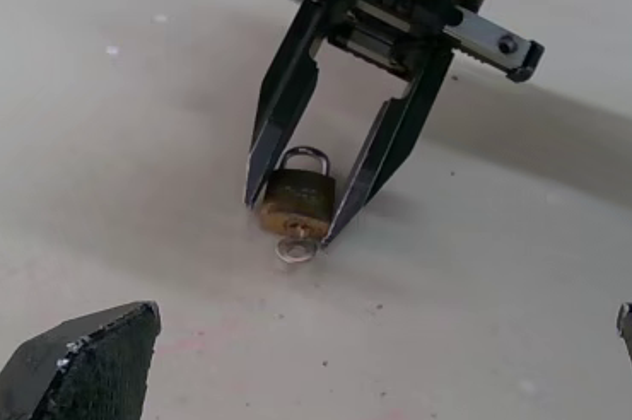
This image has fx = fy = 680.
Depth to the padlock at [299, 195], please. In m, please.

Approximately 0.218 metres.

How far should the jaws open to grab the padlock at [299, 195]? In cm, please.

About 2.3 centimetres, judging by the image.

